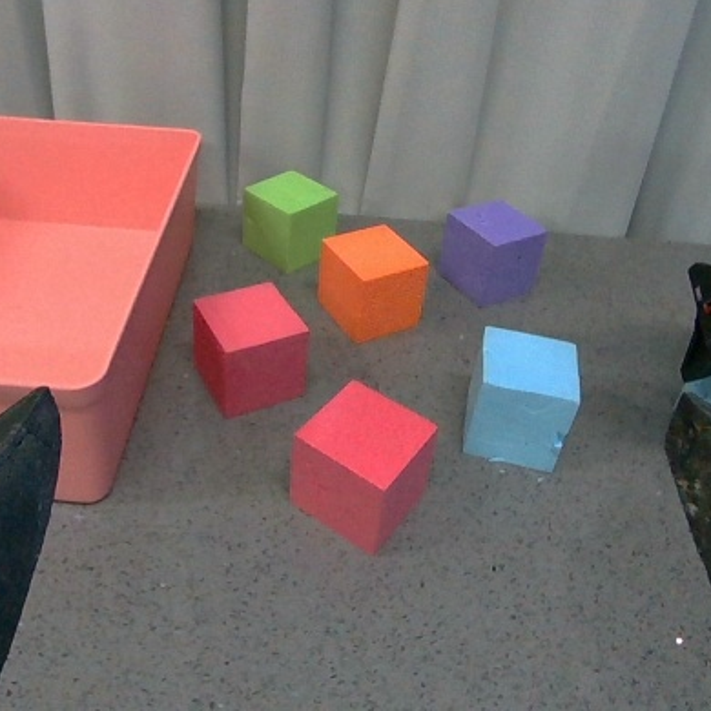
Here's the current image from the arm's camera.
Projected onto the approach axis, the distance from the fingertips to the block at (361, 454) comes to 8.4 inches.
